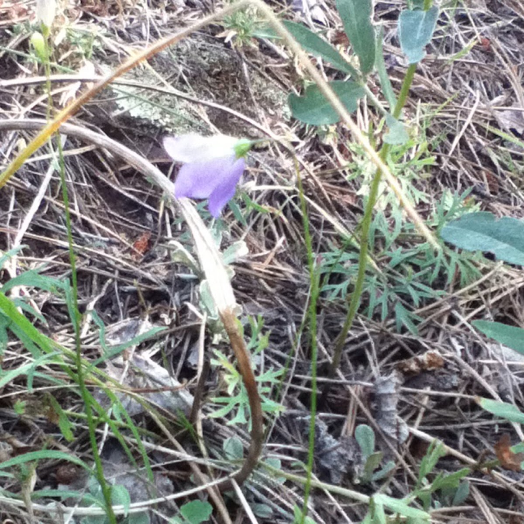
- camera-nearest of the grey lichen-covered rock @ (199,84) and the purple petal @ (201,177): purple petal
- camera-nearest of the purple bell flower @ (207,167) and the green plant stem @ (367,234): purple bell flower
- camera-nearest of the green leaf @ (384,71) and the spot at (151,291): green leaf @ (384,71)
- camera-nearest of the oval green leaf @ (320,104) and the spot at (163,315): oval green leaf @ (320,104)
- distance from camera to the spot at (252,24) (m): 0.375
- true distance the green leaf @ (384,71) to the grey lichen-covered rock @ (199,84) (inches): 5.5
